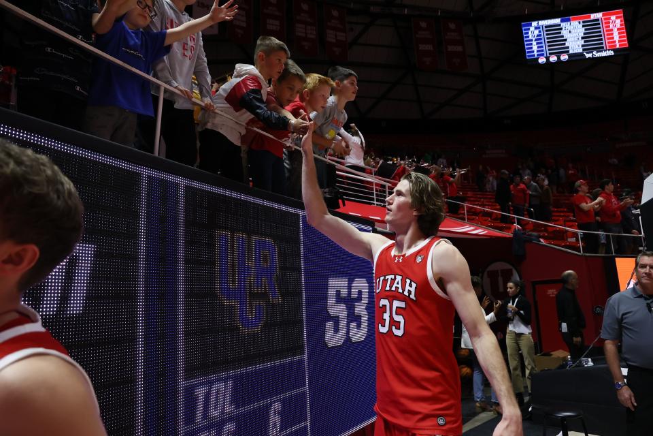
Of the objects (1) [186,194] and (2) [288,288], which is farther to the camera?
(2) [288,288]

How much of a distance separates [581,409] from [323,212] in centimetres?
547

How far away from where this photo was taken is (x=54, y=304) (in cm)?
196

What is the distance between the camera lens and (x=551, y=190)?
21.3 m

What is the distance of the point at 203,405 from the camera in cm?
264

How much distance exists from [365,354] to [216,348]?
2.23m

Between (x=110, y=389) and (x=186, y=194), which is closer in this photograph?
(x=110, y=389)

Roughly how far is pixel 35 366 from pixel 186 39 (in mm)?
3380

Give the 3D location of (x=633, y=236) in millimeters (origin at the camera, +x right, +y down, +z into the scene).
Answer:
(8000, 487, 13102)

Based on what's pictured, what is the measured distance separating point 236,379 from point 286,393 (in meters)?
0.60

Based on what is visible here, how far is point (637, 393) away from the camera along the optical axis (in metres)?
4.11

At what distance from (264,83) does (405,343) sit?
7.34ft

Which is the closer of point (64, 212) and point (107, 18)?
point (64, 212)

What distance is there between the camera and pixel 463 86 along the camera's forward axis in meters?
24.5

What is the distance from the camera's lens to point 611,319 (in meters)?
4.41

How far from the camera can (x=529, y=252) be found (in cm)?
1260

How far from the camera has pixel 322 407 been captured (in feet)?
12.5

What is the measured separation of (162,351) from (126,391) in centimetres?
27

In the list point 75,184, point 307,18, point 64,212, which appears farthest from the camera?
point 307,18

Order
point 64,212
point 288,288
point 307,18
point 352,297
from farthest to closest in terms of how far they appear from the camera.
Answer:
point 307,18
point 352,297
point 288,288
point 64,212

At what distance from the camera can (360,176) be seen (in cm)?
604

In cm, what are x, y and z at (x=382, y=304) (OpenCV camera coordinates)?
(30, 47, 270)

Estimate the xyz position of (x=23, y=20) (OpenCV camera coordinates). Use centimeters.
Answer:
(-151, -98, 251)
